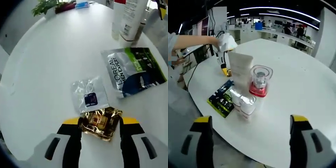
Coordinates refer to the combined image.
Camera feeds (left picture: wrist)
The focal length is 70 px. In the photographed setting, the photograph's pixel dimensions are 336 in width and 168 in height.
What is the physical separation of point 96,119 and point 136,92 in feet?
0.299

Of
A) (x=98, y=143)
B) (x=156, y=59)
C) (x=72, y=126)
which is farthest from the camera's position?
(x=156, y=59)

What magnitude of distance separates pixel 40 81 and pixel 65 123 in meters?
0.142

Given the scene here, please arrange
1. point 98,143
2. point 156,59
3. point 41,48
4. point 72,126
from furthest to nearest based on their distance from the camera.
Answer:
point 41,48 > point 156,59 > point 98,143 > point 72,126

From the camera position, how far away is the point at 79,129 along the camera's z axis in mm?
80

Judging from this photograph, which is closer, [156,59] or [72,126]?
[72,126]

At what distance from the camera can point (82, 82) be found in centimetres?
14.9

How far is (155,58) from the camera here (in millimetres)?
131

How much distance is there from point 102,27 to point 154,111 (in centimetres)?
30.5

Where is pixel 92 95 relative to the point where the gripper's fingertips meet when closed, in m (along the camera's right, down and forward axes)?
(-0.005, -0.033, 0.014)

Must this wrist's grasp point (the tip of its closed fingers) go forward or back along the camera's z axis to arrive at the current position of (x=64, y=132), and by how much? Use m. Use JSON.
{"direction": "back", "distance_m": 0.052}

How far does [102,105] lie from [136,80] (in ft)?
0.280

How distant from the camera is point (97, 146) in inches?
3.96

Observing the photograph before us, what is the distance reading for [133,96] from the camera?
11.7 centimetres

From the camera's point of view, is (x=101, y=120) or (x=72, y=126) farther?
(x=101, y=120)

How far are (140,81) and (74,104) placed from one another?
0.144 m

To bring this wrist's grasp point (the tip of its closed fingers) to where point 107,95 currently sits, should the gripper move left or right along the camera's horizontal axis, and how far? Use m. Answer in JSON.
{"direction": "right", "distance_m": 0.022}

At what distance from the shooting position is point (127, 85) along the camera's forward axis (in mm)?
124

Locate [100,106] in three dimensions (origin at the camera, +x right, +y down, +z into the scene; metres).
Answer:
(0.027, 0.040, 0.125)

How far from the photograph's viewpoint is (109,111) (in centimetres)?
11.8

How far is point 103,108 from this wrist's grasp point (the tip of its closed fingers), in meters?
0.017

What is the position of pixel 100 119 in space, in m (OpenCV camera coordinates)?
(0.027, 0.063, 0.116)

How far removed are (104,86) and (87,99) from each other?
0.041 m

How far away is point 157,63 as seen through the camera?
0.125 metres

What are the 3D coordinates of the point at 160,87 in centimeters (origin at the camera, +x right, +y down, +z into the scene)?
(18.0, 0.6, 10.5)

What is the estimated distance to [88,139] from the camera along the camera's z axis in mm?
109
